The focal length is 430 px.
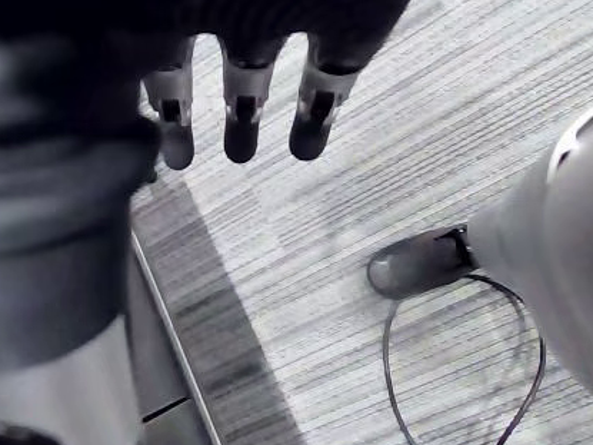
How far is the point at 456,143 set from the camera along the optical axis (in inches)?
21.81

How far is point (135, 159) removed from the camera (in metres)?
0.06

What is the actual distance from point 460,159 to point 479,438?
1.044ft

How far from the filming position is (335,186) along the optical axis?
57.7cm

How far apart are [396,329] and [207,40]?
478mm

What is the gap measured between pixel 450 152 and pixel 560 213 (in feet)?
1.26

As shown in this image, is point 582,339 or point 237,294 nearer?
point 582,339

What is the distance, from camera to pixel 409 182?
0.56m

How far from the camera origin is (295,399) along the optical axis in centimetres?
57.0

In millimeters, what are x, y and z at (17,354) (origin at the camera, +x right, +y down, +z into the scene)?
(-46, 22, 66)

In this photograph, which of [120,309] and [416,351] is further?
[416,351]

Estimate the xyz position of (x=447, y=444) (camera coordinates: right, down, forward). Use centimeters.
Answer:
(16.9, 25.2, 53.8)

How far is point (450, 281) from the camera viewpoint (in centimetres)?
53.3

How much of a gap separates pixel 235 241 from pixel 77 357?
53.0 centimetres

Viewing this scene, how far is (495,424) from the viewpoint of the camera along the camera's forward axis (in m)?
0.53

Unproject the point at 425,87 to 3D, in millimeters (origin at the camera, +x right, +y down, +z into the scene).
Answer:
(157, -168, 563)

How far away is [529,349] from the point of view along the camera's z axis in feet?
1.74

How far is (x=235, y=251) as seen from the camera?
0.60m

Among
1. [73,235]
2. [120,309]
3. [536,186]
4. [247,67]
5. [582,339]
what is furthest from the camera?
[536,186]

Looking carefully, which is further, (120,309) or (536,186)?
(536,186)

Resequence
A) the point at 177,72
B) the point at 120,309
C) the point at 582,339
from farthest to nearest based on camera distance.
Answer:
1. the point at 582,339
2. the point at 177,72
3. the point at 120,309

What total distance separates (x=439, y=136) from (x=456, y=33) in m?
0.13

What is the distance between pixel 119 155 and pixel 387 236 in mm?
522
